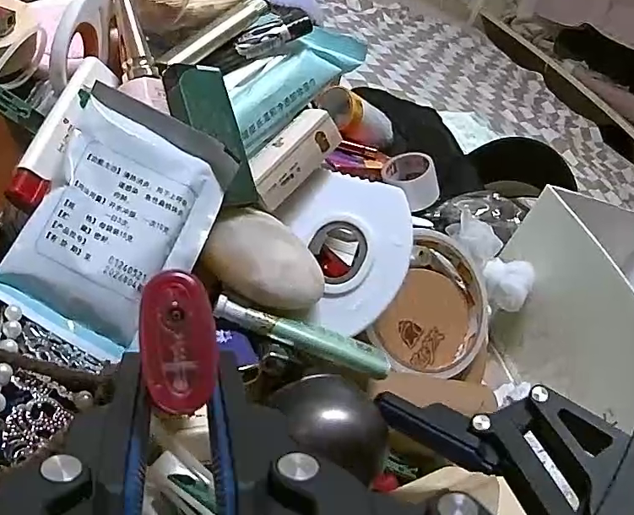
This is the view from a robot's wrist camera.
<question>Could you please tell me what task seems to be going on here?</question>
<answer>Gripping an item from clutter</answer>
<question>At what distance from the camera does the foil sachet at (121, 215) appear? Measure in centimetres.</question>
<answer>around 18.0cm</answer>
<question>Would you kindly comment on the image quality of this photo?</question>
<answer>Somewhat soft and grainy</answer>
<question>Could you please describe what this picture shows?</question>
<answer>A black gripper holds a small dark red oval object over a crowded pile of household odds and ends, including packets, rolls of tape, boxes and beaded jewellery, with a patterned surface behind.</answer>
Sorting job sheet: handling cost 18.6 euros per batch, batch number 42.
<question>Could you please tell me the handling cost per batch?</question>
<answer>The handling cost is 18.6 euros per batch.</answer>
